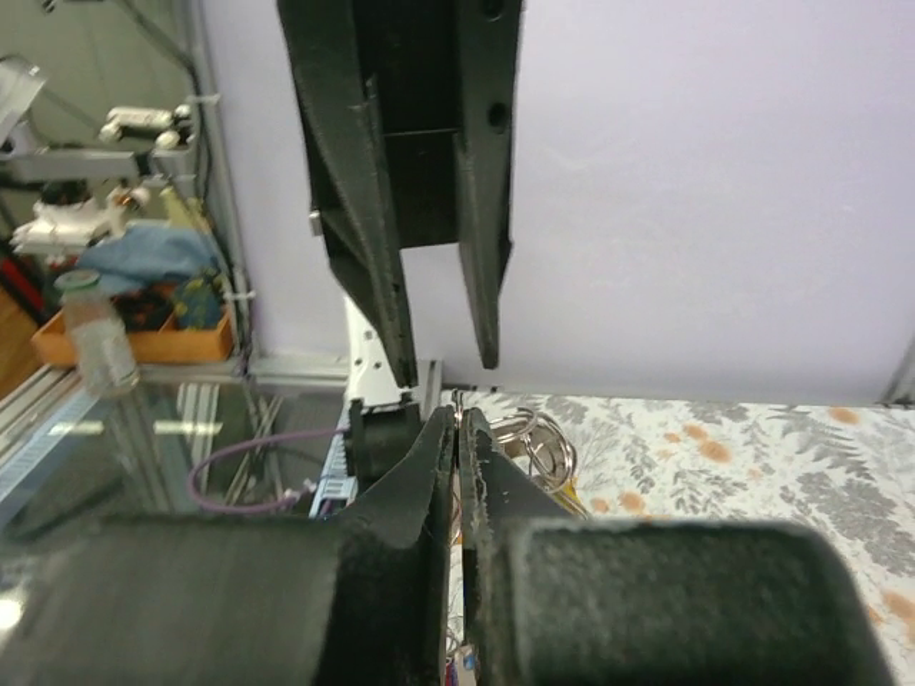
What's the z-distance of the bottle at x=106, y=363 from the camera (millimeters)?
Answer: 731 mm or so.
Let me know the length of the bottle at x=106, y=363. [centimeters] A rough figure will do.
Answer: About 17 cm.
